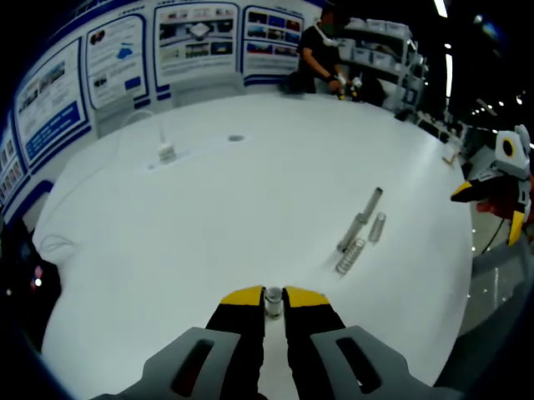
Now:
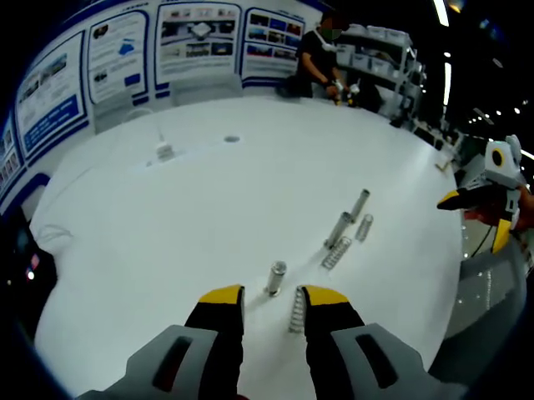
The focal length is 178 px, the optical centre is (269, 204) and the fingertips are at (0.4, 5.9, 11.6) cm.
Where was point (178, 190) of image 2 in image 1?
[182, 193]
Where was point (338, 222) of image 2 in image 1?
[352, 224]
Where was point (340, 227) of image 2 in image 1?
[354, 229]
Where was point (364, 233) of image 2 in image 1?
[377, 234]
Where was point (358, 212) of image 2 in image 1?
[371, 211]
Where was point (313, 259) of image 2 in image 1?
[326, 264]
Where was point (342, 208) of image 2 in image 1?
[354, 208]
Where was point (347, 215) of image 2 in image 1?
[361, 216]
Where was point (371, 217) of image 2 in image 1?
[384, 216]
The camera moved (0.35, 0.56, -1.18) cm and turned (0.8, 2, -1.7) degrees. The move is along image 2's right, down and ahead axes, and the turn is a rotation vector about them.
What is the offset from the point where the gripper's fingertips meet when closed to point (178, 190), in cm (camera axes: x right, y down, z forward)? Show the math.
Match in image 1: (182, 193)
Lens distortion: small
With the camera's turn undone = (182, 193) rotated by (-0.8, -2, 1.7) degrees = (175, 193)
Shift in x = 175 − 178 = -3 px, too small to triangulate
Depth by eye ≈ 26.6 cm
Right of the camera ≈ -15.2 cm
Down from the camera ≈ -2.3 cm
Offset = (right, down, depth) − fingertips = (-15.2, -2.3, 26.6) − (0.4, 5.9, 11.6) = (-15.6, -8.2, 15.0) cm
Between the fingers? no
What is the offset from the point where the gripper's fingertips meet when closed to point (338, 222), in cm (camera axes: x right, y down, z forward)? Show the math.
Match in image 1: (352, 224)
Lens distortion: small
With the camera's turn undone = (352, 224) rotated by (-0.8, -2, 1.7) degrees = (344, 229)
Shift in y = 229 − 222 = 7 px, too small to triangulate
Depth by eye ≈ 18.7 cm
Right of the camera ≈ 7.7 cm
Down from the camera ≈ 2.1 cm
Offset = (right, down, depth) − fingertips = (7.7, 2.1, 18.7) − (0.4, 5.9, 11.6) = (7.3, -3.8, 7.1) cm
Between the fingers? no
